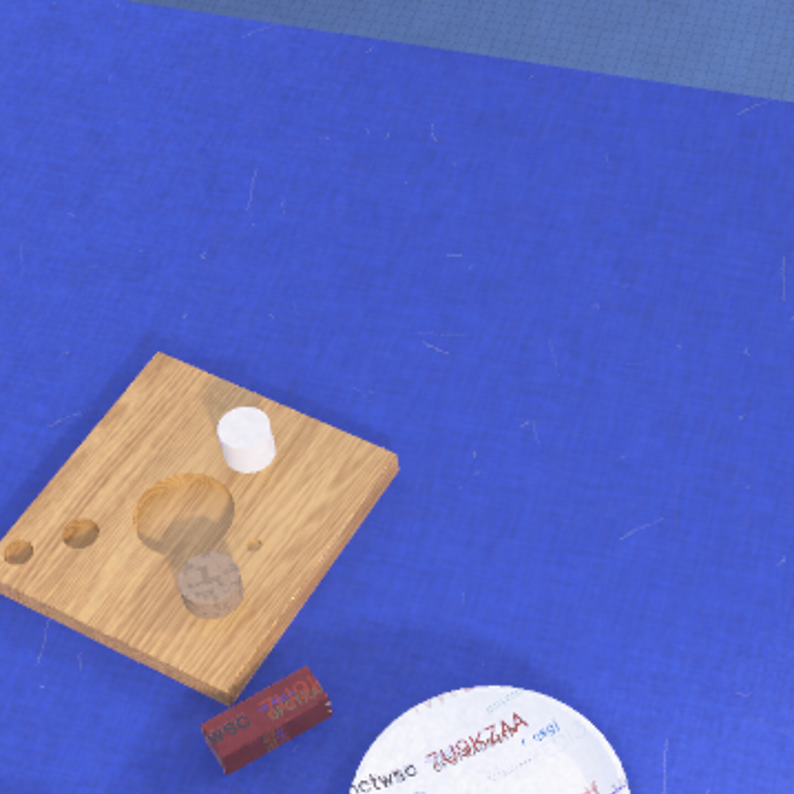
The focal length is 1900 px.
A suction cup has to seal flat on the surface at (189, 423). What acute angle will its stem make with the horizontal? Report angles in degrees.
90

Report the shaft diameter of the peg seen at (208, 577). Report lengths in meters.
0.03

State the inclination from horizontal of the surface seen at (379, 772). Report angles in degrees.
26

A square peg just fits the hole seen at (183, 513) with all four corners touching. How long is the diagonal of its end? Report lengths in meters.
0.05

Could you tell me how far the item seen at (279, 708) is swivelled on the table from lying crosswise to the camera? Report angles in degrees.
31

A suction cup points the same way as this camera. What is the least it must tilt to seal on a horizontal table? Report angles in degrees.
39

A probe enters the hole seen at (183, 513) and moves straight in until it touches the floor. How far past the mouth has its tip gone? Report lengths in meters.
0.01

